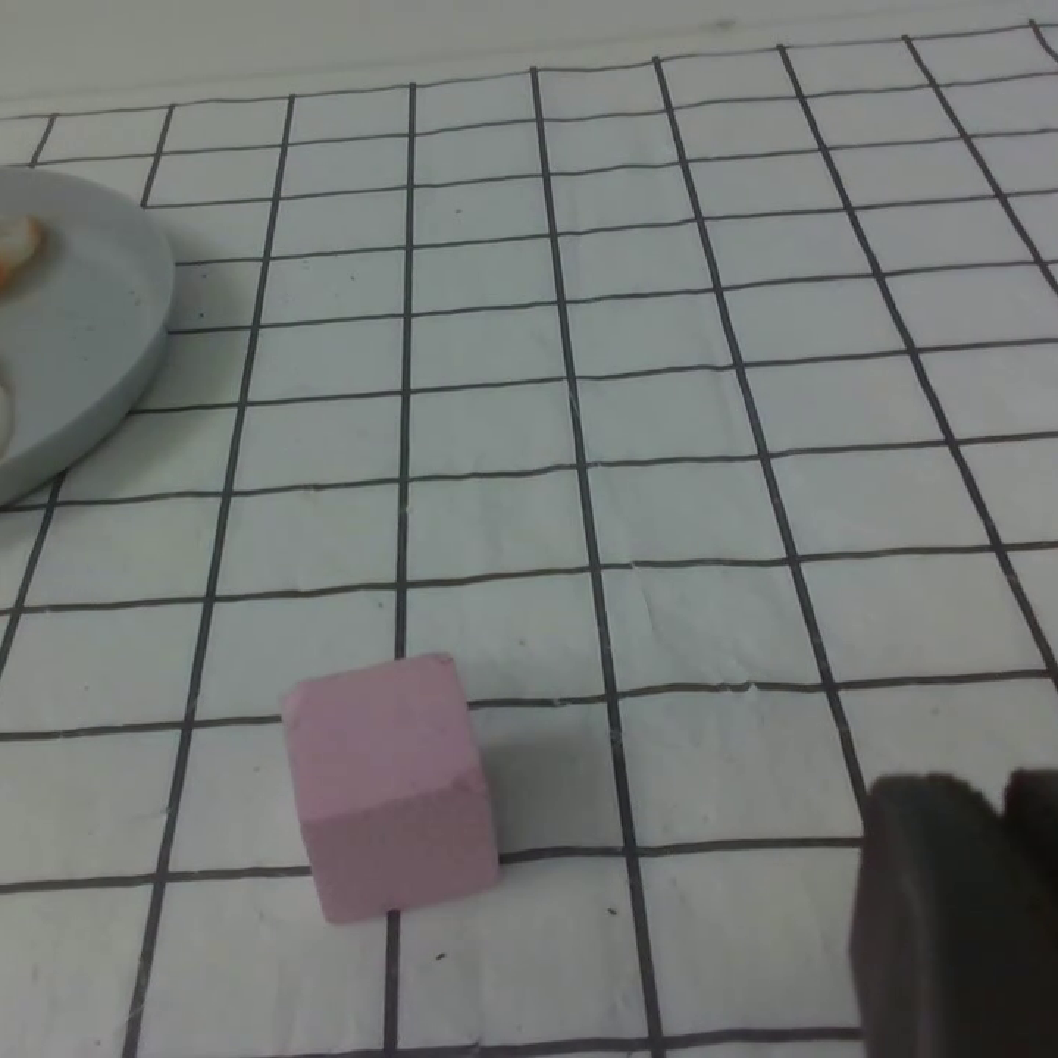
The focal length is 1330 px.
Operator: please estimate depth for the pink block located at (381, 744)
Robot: 24.7 cm
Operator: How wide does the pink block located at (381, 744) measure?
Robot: 3.4 cm
